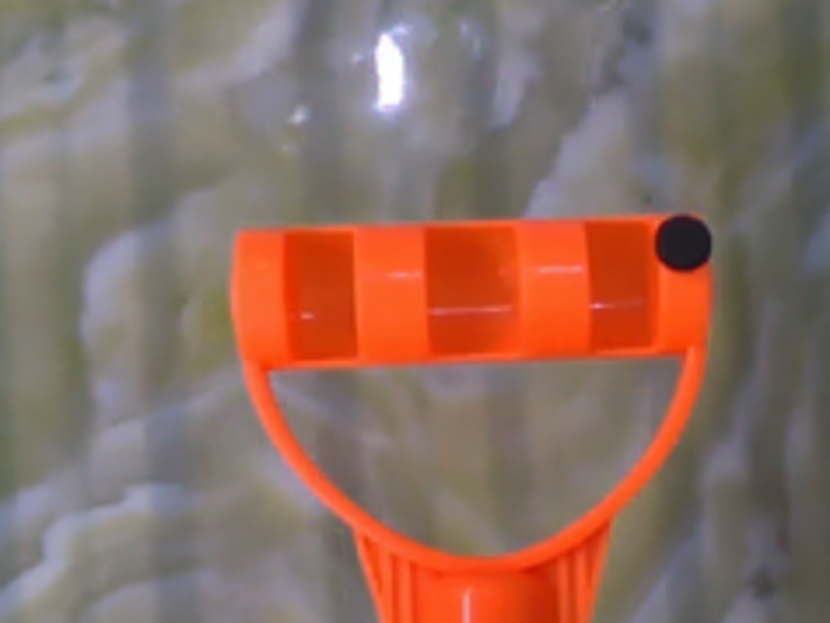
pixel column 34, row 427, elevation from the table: 0.0 cm
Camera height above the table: 37.4 cm
